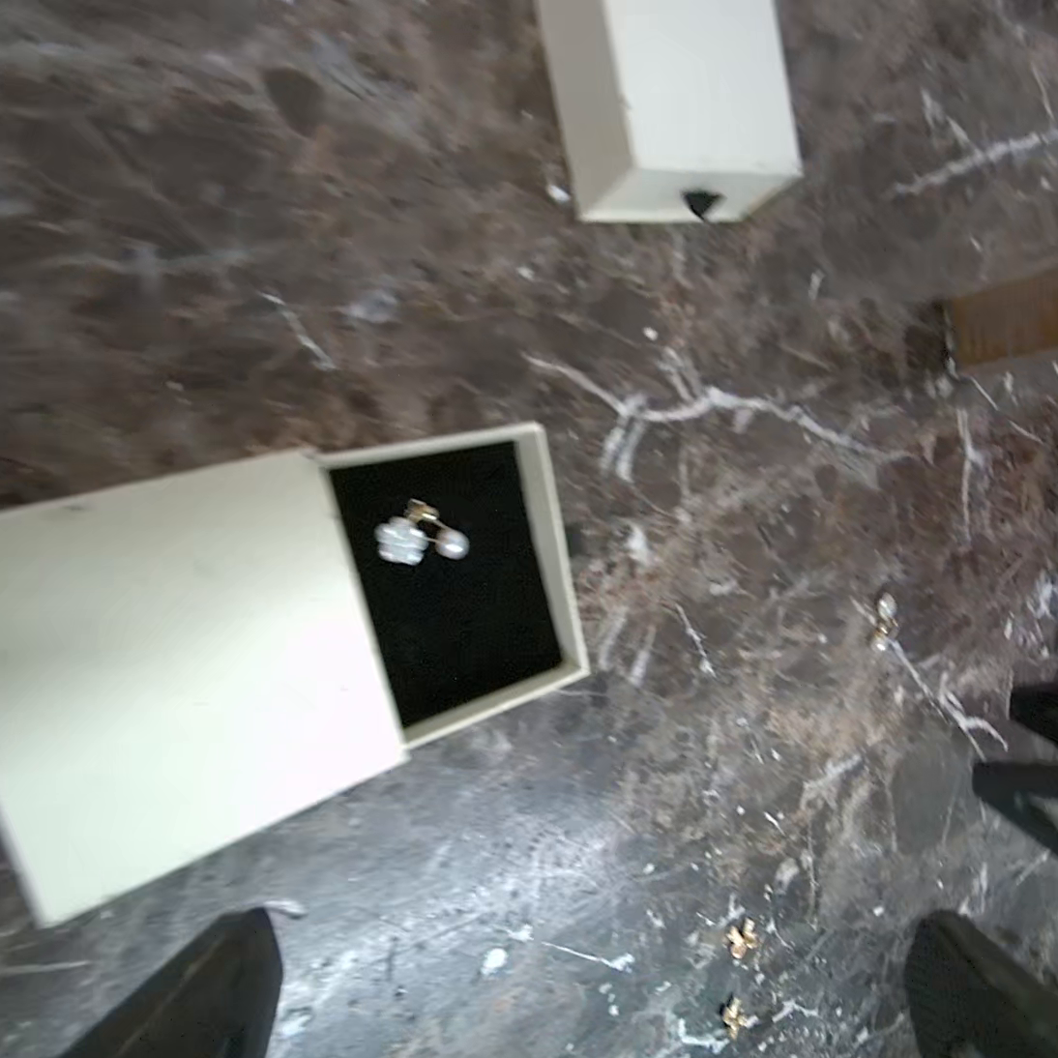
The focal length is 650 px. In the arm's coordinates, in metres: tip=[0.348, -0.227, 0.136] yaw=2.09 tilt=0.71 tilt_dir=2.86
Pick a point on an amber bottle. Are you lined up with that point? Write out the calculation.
Amber bottle: pixel (1056, 310)
Spot straight below the gripper: (374, 755)
Error right in the picture ≈ 0.302 m
Error up in the picture ≈ 0.172 m
Picture right, in the arm's axes = (cos(yaw), sin(yaw)) = (cos(2.09), sin(2.09)) = (-0.496, 0.868)
Picture up, in the arm's axes = (-sin(yaw), cos(yaw)) = (-0.868, -0.496)
Move = error right × picture right + error up × picture up = 0.302 × (-0.496, 0.868) + 0.172 × (-0.868, -0.496) = (-0.299, 0.177) m
Goal = tip + move = (0.348, -0.227) + (-0.299, 0.177) = (0.049, -0.050) m
Distance to move = √((-0.299)² + 0.177²) = 0.347 m
Lined up (within 0.02 m)? 0.347 ≥ 0.02, so no
